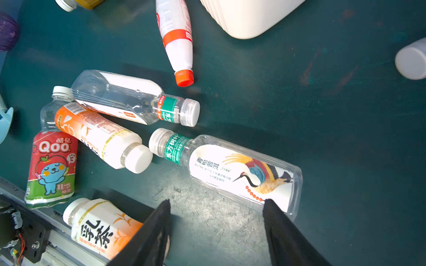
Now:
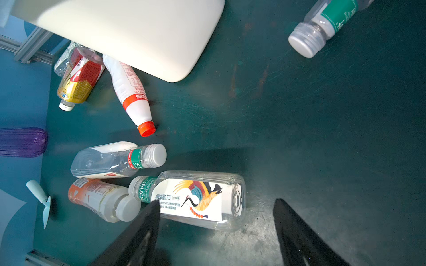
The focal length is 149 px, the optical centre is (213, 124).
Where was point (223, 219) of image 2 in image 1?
[286, 211]
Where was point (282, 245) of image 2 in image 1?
on the gripper
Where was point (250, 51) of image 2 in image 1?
[340, 43]
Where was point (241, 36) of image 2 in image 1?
[335, 21]
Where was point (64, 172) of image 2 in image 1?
[37, 87]
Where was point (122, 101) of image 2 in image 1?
[165, 32]
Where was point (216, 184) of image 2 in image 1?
[285, 172]
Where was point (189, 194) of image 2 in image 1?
[245, 172]
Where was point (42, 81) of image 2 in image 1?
out of view
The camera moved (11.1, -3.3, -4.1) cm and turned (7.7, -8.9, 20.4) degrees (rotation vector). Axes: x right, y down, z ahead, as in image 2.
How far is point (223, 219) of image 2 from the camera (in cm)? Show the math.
Match in image 1: (286, 211)
Lens distortion: small, but non-square pixels can throw off triangulation
Depth ≈ 16.6 cm
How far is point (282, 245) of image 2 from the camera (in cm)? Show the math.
Match in image 1: it moves with the camera, so can't triangulate
Depth ≈ 8.4 cm
